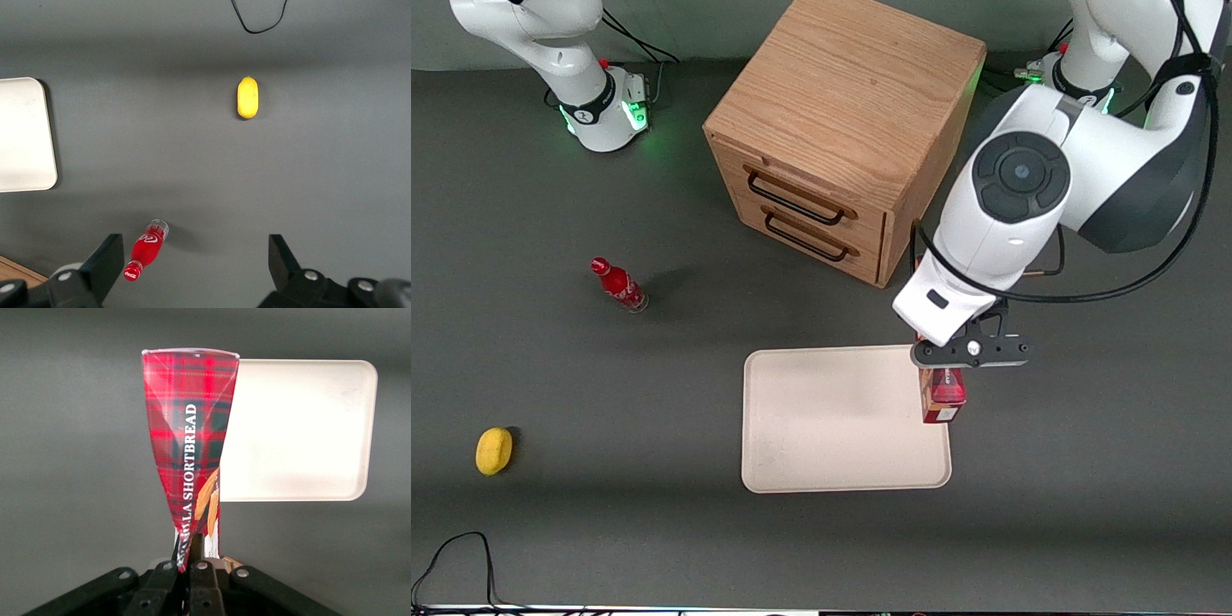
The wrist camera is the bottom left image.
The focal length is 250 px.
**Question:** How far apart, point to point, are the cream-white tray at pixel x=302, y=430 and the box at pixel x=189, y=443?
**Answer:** My estimate is 418 millimeters.

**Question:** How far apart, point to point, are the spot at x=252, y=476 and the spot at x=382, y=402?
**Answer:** My estimate is 282 millimeters.

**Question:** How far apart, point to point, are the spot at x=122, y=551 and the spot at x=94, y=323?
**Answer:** My estimate is 435 millimeters.

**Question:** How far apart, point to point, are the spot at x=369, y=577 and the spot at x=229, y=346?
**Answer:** My estimate is 551 millimeters.

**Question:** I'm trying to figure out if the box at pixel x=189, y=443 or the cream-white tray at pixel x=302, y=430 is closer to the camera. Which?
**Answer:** The box, by the look of it.

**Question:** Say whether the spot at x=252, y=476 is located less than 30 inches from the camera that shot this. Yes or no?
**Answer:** yes

